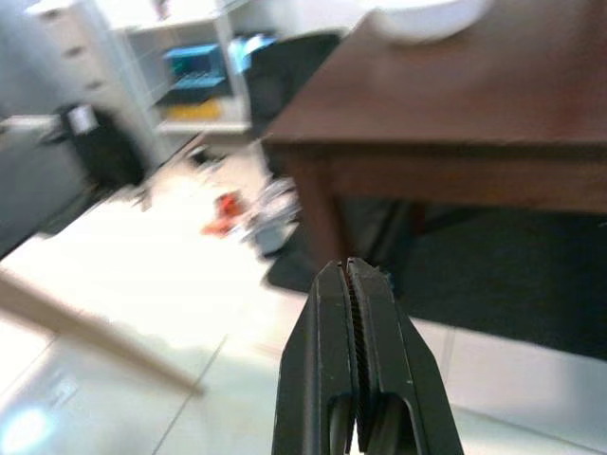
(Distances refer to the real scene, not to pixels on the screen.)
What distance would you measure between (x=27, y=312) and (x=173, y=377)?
0.351 m

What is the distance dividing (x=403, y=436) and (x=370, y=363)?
12 millimetres

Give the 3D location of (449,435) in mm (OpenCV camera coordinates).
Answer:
(24, 35, 63)

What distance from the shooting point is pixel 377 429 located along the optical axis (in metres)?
0.066

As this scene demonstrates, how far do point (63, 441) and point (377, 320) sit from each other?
3.875ft

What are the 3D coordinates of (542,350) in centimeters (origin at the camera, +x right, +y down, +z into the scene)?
(51.6, 27.7, 82.8)

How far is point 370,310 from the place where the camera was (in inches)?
3.17

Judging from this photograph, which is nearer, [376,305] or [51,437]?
[376,305]

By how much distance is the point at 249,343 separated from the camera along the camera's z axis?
100.8 centimetres

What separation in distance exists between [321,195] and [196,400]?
2.422 ft

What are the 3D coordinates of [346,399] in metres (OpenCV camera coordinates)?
(0.007, 0.029, 0.064)

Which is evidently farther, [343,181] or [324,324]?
[343,181]

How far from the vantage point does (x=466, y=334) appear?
0.880 m

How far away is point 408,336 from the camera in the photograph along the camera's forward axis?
78mm

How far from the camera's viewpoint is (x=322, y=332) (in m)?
0.074

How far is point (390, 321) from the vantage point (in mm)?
78

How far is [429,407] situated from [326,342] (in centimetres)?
2.0

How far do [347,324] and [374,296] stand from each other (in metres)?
0.011

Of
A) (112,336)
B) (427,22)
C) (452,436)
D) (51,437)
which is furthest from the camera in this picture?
(51,437)

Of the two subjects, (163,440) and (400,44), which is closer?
(400,44)

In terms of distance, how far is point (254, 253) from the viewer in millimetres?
1253

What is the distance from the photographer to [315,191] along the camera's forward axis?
426 mm

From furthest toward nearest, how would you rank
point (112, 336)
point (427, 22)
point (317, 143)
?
point (112, 336) → point (427, 22) → point (317, 143)
